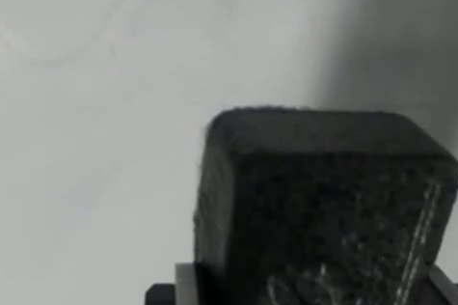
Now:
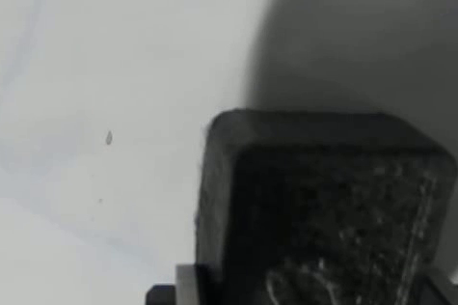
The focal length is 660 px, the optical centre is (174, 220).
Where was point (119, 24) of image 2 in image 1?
out of view
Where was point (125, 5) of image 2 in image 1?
out of view
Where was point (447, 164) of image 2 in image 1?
on the gripper
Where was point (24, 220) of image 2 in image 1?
out of view
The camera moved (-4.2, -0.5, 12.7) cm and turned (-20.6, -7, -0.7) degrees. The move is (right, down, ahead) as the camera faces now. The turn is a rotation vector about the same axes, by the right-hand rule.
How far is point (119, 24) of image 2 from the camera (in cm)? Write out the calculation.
In image 1: out of view, so can't triangulate
Depth by eye ≈ 16.9 cm
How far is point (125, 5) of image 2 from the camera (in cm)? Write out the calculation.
In image 1: out of view, so can't triangulate
Depth by eye ≈ 16.6 cm
